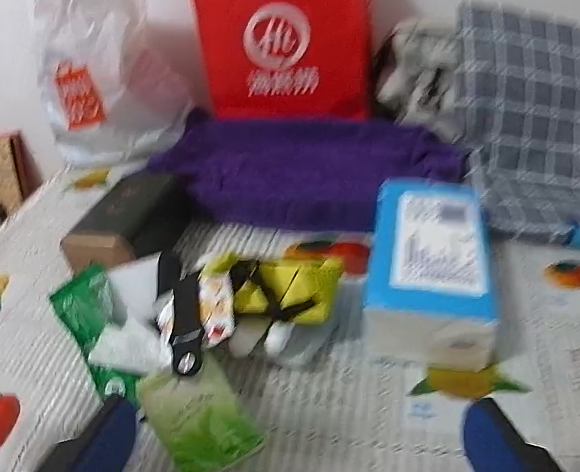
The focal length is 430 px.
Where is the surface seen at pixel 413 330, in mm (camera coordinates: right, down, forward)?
(82, 62, 268)

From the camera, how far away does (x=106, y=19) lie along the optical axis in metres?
0.476

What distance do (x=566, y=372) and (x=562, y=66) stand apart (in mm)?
372

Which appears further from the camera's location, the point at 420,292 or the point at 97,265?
the point at 97,265

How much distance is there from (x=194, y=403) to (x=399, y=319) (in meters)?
0.141

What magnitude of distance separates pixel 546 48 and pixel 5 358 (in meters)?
0.688

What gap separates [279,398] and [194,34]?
609mm

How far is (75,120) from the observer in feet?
1.851

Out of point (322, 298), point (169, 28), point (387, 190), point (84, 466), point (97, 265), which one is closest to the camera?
point (84, 466)

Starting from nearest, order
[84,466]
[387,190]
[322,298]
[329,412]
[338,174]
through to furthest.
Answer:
[84,466]
[329,412]
[322,298]
[387,190]
[338,174]

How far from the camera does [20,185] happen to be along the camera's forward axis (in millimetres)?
878

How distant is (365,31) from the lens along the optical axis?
52.0 centimetres

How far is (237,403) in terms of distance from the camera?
0.805 feet

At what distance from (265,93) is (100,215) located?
0.296m

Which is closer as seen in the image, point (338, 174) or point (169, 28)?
point (338, 174)

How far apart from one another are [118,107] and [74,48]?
108 mm

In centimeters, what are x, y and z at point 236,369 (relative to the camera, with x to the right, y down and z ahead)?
(-4.1, 9.9, 30.6)

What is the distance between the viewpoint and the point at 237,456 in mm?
229

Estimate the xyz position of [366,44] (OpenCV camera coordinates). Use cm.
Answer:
(9.8, -25.4, 51.7)

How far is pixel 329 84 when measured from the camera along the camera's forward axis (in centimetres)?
54.8

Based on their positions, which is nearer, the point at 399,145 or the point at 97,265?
the point at 97,265

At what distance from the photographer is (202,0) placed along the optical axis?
0.509m

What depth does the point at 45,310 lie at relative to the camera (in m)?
0.389
